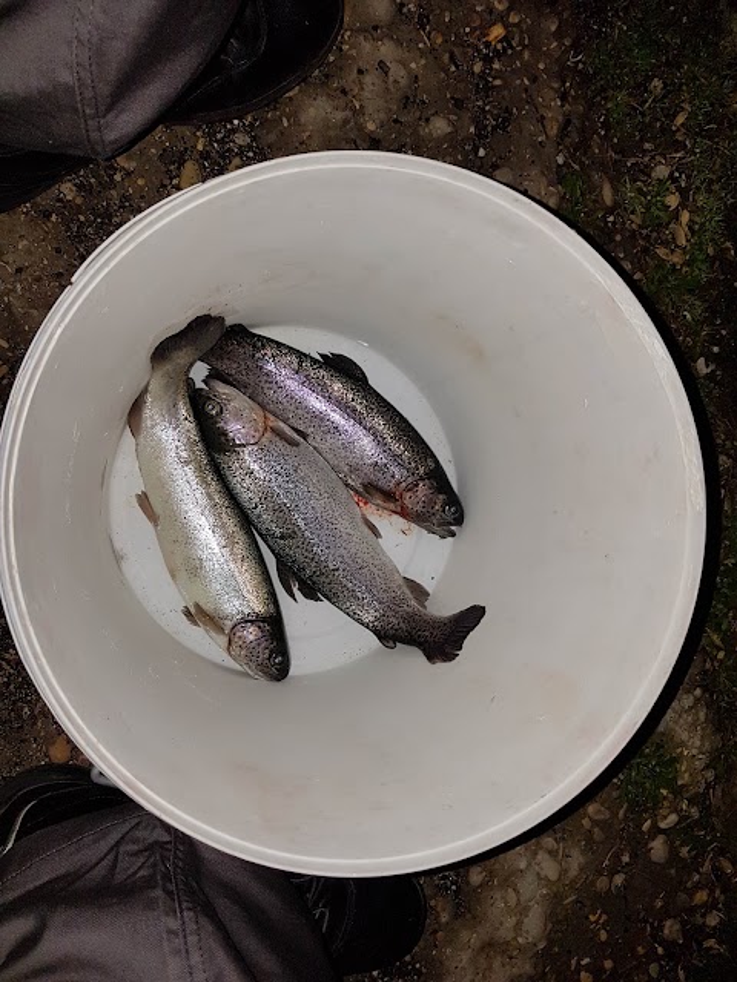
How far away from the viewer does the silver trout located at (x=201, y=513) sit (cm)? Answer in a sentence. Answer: Measured from the camera, the silver trout located at (x=201, y=513) is 102 cm away.
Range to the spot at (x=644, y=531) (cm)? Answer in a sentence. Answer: The spot at (x=644, y=531) is at a depth of 91 cm.
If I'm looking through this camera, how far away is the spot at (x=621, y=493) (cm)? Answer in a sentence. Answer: In camera coordinates, the spot at (x=621, y=493) has a depth of 93 cm.
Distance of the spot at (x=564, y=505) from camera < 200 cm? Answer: Yes
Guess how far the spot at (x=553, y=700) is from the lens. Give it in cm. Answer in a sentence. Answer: The distance between the lens and the spot at (x=553, y=700) is 94 cm.
